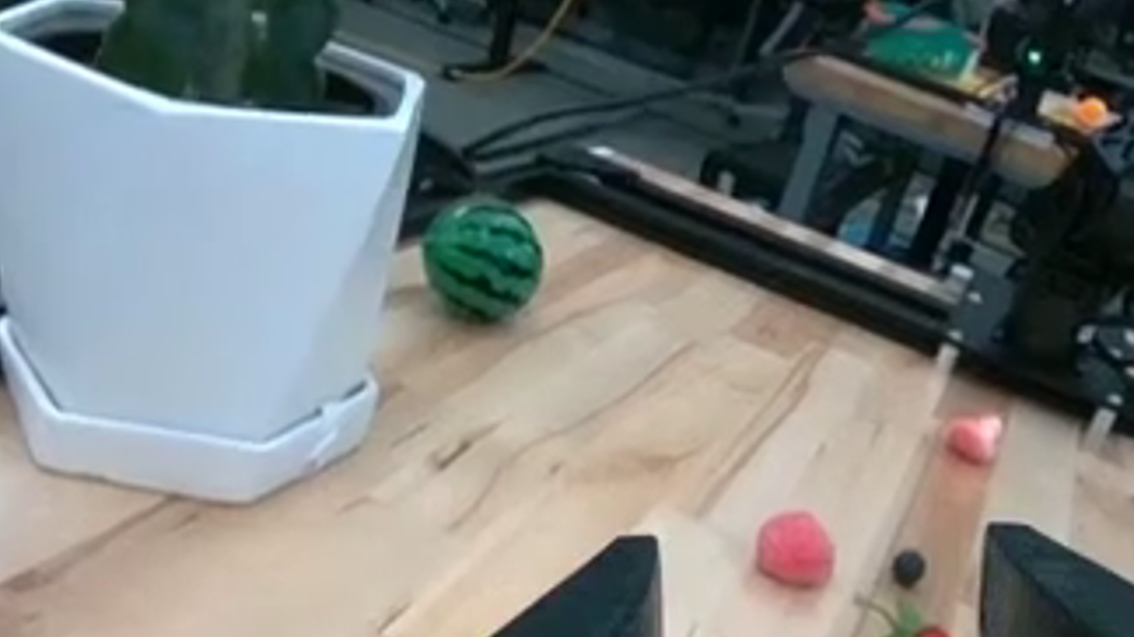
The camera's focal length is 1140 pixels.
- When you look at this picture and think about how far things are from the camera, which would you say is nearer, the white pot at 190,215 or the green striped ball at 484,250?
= white pot
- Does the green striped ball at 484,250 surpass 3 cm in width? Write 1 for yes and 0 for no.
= 1
